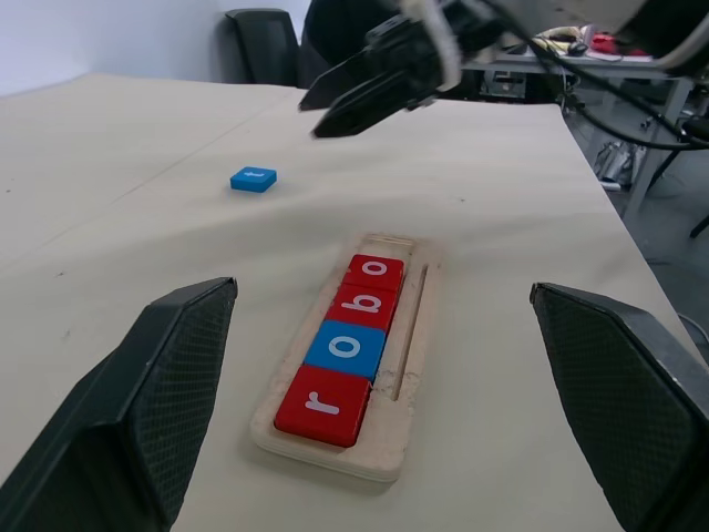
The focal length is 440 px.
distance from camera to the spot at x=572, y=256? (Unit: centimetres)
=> 30.0
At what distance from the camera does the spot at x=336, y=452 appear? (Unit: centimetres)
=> 16.3
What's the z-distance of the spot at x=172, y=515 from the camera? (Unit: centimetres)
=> 6.9
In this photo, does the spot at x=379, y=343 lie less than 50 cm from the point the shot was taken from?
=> Yes
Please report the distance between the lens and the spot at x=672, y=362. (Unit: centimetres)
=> 6.4
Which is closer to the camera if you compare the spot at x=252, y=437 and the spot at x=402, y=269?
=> spot at x=252, y=437
